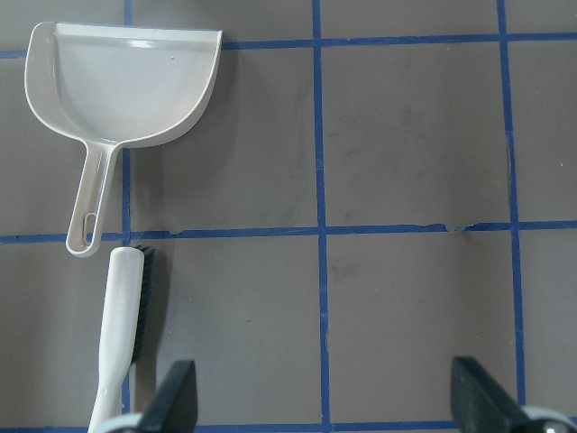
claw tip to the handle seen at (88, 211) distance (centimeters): 39.0
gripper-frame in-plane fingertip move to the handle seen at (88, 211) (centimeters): left: 23.7 and up: 3.6
